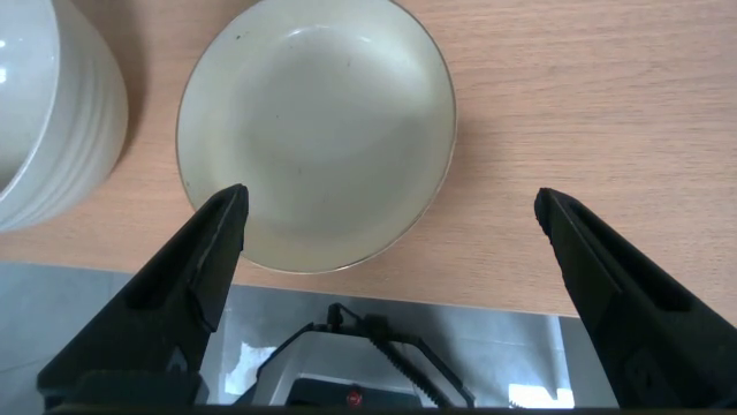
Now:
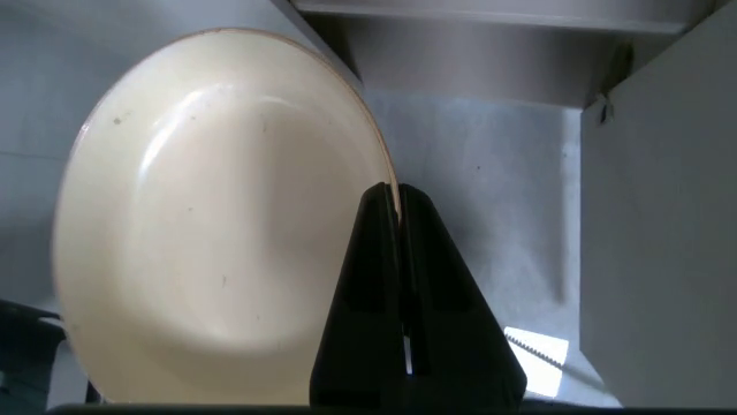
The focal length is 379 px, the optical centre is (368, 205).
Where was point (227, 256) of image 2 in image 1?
out of view
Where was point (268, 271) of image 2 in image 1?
out of view
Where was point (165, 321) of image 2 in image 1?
out of view
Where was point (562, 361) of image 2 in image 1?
out of view
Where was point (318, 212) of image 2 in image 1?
out of view
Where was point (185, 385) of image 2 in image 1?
out of view
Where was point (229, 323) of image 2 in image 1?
out of view
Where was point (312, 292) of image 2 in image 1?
out of view
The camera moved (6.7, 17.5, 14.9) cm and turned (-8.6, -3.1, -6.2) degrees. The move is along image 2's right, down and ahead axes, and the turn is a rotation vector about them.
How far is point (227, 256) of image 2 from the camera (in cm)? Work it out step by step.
In image 1: out of view, so can't triangulate
Depth by eye ~ 17.2 cm
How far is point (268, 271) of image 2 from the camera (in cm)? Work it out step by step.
In image 1: out of view, so can't triangulate
Depth by eye ~ 16.9 cm
